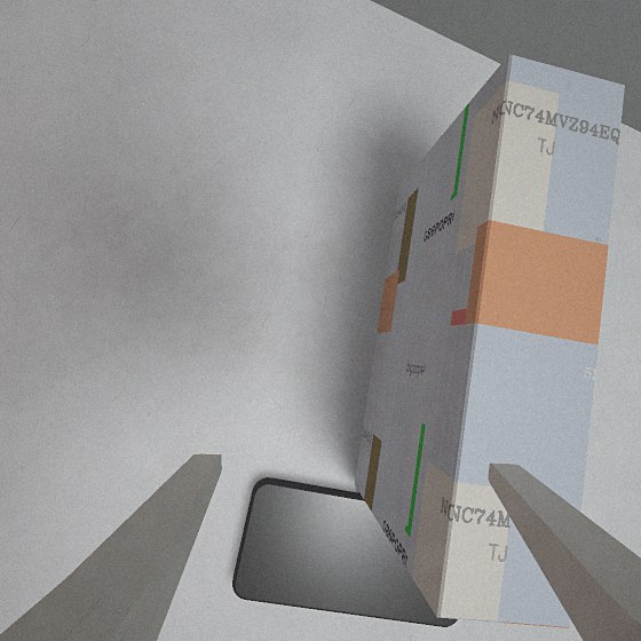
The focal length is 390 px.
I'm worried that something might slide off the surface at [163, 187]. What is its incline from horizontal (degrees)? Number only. 0
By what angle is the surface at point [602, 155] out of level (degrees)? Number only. 0
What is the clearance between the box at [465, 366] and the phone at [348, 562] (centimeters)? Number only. 0.5
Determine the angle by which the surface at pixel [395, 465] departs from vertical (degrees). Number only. 0
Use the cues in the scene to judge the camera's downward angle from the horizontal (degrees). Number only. 82
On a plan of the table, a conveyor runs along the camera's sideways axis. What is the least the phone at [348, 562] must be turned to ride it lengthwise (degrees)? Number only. 12
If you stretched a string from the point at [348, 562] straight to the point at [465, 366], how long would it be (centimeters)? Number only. 16.6
